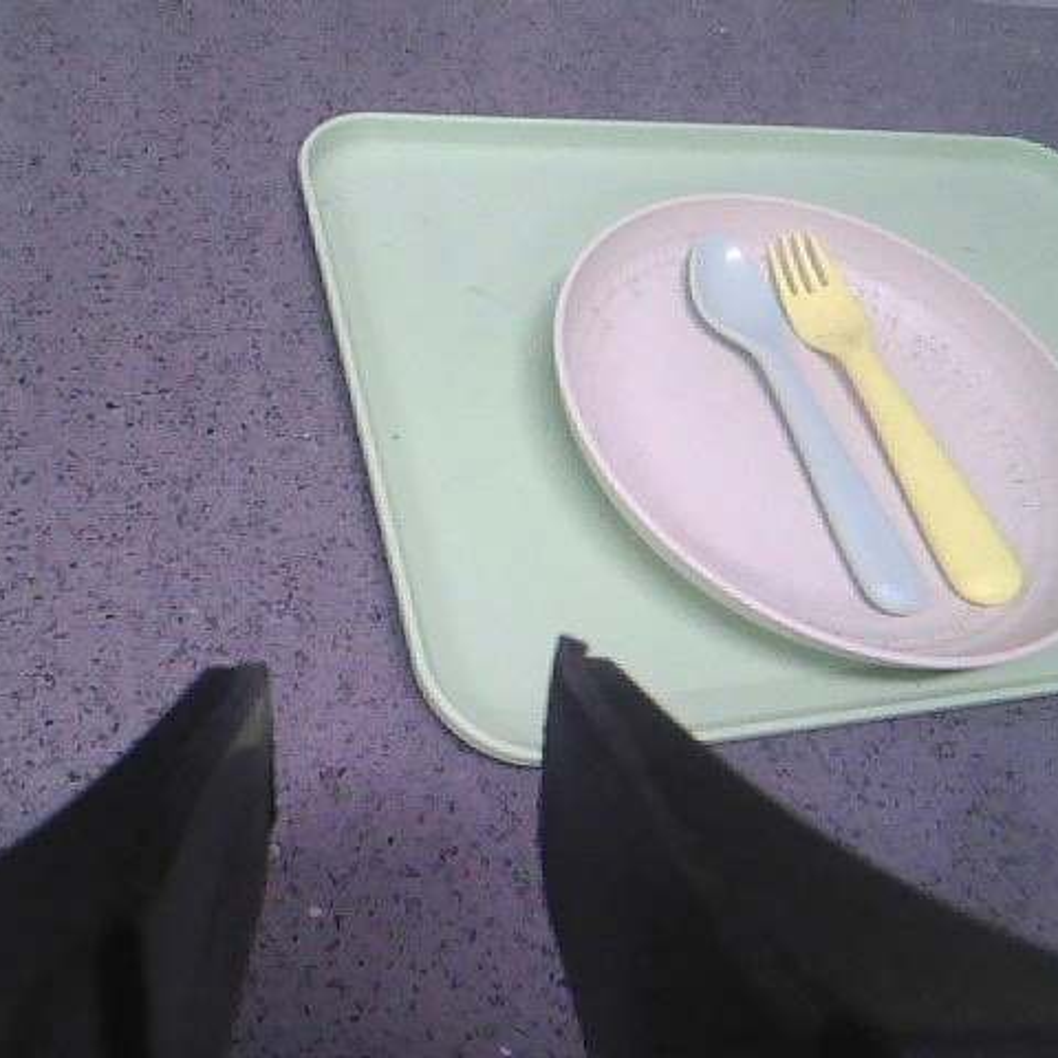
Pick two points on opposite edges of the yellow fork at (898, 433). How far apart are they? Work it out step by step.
Actual size ≈ 15.8 cm
Endpoints: (780, 241), (1002, 601)
Apparent size = √((1002 - 780)² + (601 - 241)²) = 423 px
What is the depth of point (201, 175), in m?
0.405
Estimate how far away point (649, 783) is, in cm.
8.9
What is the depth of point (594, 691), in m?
0.108
